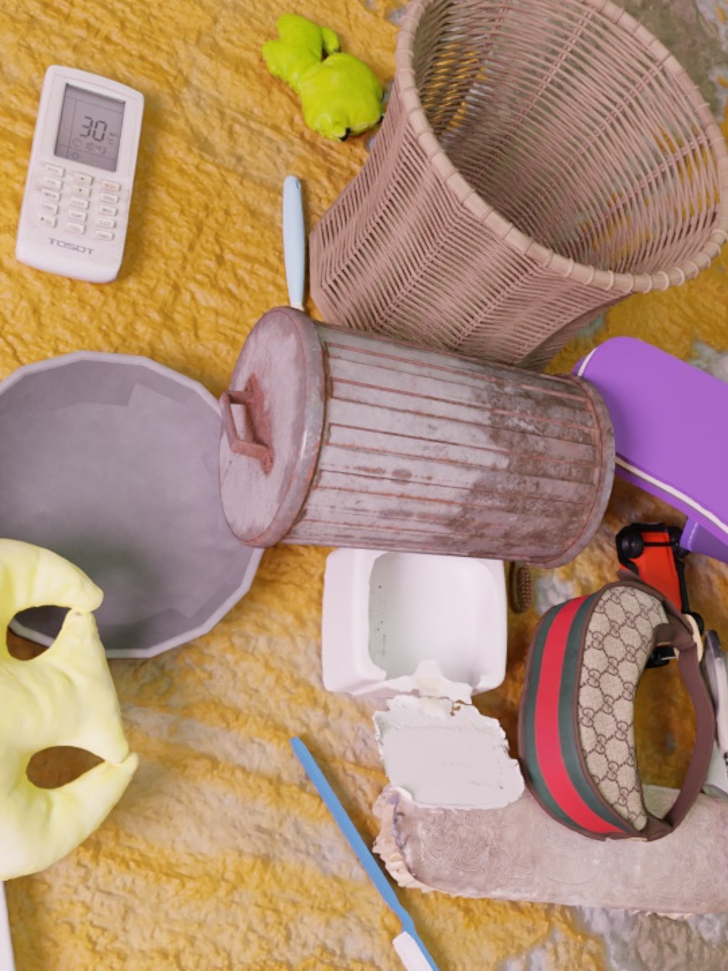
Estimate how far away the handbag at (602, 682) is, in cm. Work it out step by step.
Opposite edges: (622, 574), (622, 839)
True span ≈ 16.7 cm
Apparent span = 839 - 574 = 265 px
Focal length ≈ 1240 px
Distance from the camera = focal length × true span / apparent span = 1240 × 16.7 / 265 = 78.1 cm
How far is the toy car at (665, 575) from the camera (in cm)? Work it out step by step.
Opposite edges: (634, 522), (667, 663)
True span ≈ 10.2 cm
Apparent span = √((667 - 634)² + (663 - 522)²) = 145 px
Distance from the camera = focal length × true span / apparent span = 1240 × 10.2 / 145 = 87.2 cm
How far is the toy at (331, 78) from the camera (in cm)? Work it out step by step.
Opposite edges: (277, 20), (378, 121)
True span ≈ 9.9 cm
Apparent span = √((378 - 277)² + (121 - 20)²) = 143 px
Distance from the camera = focal length × true span / apparent span = 1240 × 9.9 / 143 = 85.8 cm
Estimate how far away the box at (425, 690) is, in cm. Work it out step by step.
Opposite edges: (422, 555), (422, 806)
True span ≈ 15.3 cm
Apparent span = 806 - 555 = 251 px
Distance from the camera = focal length × true span / apparent span = 1240 × 15.3 / 251 = 75.6 cm
